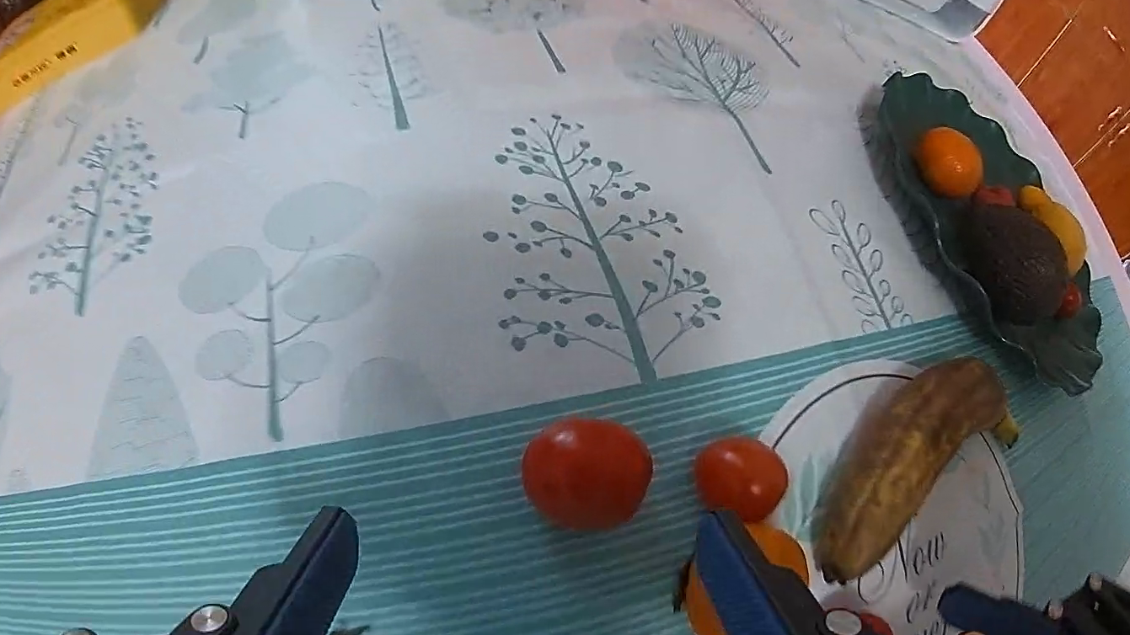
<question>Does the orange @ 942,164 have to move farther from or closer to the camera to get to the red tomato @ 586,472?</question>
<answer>Closer.</answer>
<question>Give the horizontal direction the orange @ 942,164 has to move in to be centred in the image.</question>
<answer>Left.</answer>
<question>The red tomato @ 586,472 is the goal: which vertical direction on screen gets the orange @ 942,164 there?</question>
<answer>Down.</answer>
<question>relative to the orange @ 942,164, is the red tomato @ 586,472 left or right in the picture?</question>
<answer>Left.</answer>
